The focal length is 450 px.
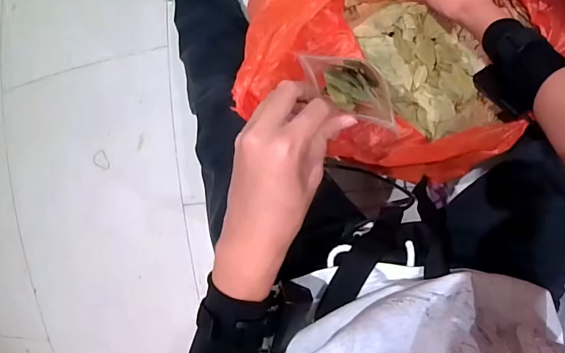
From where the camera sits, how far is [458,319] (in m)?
0.323

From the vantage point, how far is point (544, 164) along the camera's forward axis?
0.462 metres

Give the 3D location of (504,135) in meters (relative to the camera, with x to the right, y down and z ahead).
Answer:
(0.263, -0.055, 0.488)

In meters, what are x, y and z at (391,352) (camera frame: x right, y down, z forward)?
(0.083, 0.139, 0.326)

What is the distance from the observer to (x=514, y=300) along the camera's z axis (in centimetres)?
37.2

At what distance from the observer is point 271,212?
0.336 metres

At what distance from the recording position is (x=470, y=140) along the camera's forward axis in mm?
498

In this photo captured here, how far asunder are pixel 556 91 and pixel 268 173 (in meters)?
0.265

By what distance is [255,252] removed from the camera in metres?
0.346

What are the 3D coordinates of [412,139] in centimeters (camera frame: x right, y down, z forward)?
(17.2, -5.0, 57.6)

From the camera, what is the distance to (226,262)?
1.177 ft

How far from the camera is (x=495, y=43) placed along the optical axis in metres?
0.410

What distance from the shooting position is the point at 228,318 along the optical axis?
35.1 cm
